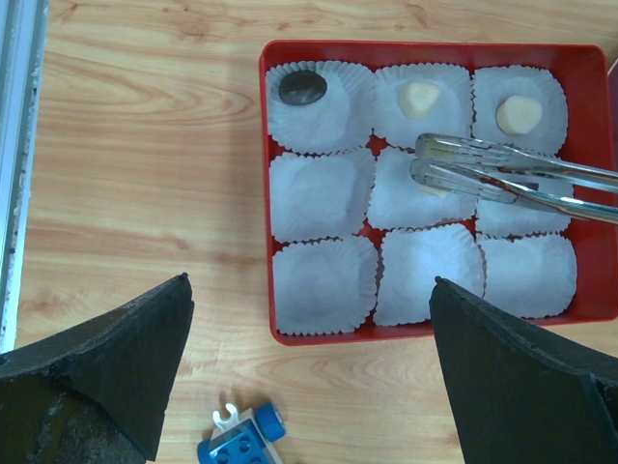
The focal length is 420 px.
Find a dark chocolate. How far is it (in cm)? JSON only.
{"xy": [303, 87], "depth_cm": 31.1}
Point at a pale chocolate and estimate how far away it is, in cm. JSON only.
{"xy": [419, 96], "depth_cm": 32.4}
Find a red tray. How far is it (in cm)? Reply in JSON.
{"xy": [439, 53], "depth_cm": 30.7}
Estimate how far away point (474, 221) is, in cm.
32.9
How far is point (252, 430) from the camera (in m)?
0.284
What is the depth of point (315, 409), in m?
0.326
